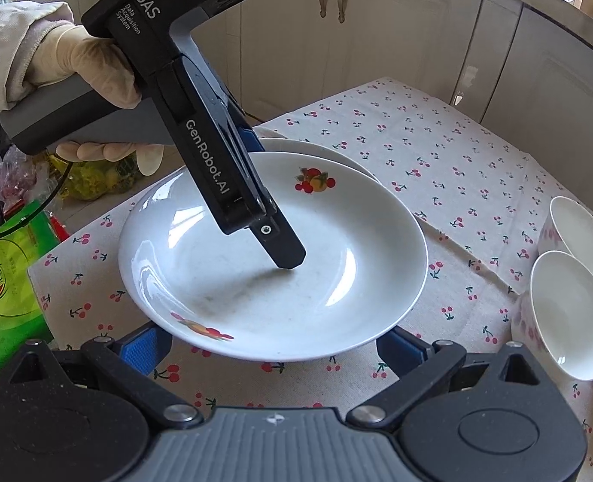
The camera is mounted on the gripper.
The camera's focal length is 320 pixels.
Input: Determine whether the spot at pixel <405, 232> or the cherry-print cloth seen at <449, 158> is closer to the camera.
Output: spot at pixel <405, 232>
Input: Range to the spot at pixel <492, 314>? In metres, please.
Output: 0.22
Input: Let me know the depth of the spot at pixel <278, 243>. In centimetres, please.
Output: 16
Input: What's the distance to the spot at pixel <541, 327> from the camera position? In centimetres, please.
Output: 21
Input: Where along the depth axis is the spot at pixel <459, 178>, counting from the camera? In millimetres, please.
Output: 330
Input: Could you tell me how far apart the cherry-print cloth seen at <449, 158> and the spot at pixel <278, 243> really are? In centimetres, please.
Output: 30
